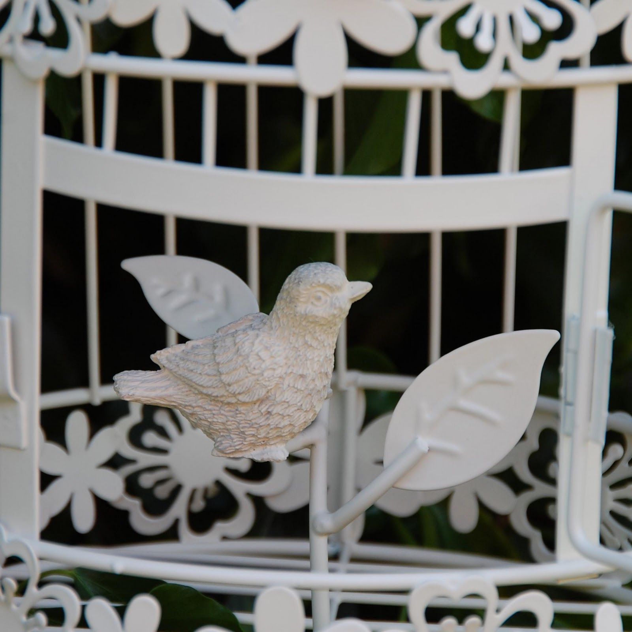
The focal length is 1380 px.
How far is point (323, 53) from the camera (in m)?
0.301
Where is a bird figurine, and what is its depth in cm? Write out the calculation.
Location: (256, 367)
Opposite edges: (183, 414), (370, 287)
Span in pixels = sqrt((370 - 183)^2 + (414 - 287)^2) = 226 px
True span: about 5.3 cm
Distance = focal length * true span / span in pixels = 1380 * 5.3 / 226 = 32.4 cm
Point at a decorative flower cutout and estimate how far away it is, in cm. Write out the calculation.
Location: (186, 477)
Opposite edges: (119, 448), (253, 506)
Span in pixels = sqrt((253 - 119)^2 + (506 - 448)^2) = 146 px
True span: about 4.8 cm
Distance = focal length * true span / span in pixels = 1380 * 4.8 / 146 = 45.4 cm
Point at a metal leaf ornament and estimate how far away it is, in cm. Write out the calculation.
Location: (469, 407)
Opposite edges: (396, 486), (552, 330)
Span in pixels = sqrt((552 - 396)^2 + (486 - 330)^2) = 221 px
True span: about 5.1 cm
Distance = focal length * true span / span in pixels = 1380 * 5.1 / 221 = 31.8 cm
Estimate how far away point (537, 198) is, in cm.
31.4
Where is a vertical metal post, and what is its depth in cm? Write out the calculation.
Location: (582, 202)
Opposite edges: (567, 559), (593, 88)
Span in pixels = sqrt((593 - 567)^2 + (559 - 88)^2) = 472 px
True span: about 10.8 cm
Distance = focal length * true span / span in pixels = 1380 * 10.8 / 472 = 31.6 cm
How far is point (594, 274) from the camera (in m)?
0.316
